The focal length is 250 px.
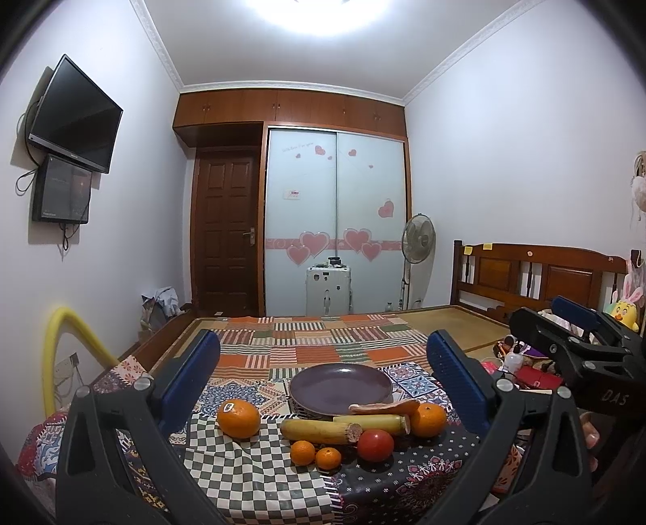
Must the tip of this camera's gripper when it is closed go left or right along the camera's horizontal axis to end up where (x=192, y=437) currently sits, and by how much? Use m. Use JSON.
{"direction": "left", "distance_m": 0.200}

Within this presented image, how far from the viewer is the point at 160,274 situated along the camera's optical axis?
2021mm

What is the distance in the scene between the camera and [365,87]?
87.75 inches

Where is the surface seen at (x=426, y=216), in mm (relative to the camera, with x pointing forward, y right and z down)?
(2237, 995, -434)

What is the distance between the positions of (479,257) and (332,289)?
1184 mm

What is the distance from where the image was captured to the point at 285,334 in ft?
4.090

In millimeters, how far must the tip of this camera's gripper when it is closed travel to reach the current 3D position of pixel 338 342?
1097

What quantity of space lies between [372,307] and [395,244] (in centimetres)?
69.2

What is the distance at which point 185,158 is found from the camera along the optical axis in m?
2.528

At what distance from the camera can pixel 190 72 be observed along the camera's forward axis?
1668mm

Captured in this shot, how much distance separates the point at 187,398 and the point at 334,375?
18.37 inches

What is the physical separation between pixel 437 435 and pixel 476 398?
33.3 cm

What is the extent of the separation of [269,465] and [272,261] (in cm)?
214.4

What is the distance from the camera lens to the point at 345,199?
2401mm

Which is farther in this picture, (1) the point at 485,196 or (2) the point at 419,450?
(1) the point at 485,196

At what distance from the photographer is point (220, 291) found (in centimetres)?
280.7

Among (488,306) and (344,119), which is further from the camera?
(344,119)

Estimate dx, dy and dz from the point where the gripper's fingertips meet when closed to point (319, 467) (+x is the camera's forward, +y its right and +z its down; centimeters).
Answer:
(10.6, -0.5, 22.9)

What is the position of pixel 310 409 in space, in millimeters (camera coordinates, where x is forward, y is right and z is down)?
(354, -22, 242)

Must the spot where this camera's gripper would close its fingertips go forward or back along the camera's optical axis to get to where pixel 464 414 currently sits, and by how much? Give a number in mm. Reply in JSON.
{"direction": "back", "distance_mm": 59}

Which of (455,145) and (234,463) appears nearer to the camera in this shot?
(234,463)

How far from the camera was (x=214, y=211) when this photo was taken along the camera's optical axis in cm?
273.9

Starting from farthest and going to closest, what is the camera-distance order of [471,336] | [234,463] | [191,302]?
[191,302], [471,336], [234,463]

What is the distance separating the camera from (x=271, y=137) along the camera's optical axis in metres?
2.231

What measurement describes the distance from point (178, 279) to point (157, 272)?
1.917ft

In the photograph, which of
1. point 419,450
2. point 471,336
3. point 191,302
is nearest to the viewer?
point 419,450

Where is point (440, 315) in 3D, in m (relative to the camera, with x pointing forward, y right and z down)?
(1.560, 0.807, 0.377)
